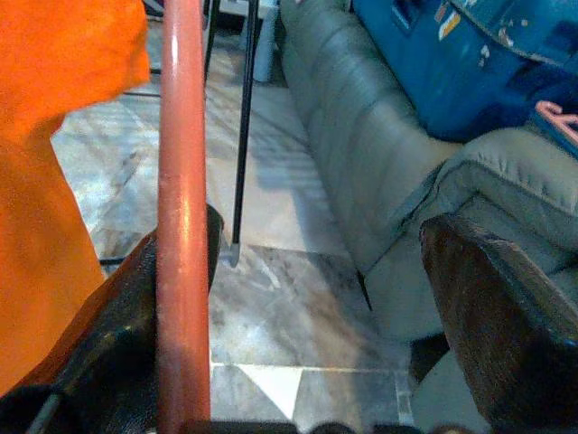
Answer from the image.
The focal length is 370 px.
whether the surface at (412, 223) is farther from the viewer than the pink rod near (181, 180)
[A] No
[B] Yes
[B]
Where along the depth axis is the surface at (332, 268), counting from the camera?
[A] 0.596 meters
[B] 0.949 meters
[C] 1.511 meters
[B]
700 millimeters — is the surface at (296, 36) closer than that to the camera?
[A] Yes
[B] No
[B]
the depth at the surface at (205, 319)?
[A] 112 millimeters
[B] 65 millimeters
[B]
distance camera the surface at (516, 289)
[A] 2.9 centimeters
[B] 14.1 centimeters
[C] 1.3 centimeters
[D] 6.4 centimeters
[D]
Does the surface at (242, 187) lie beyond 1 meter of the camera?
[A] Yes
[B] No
[B]
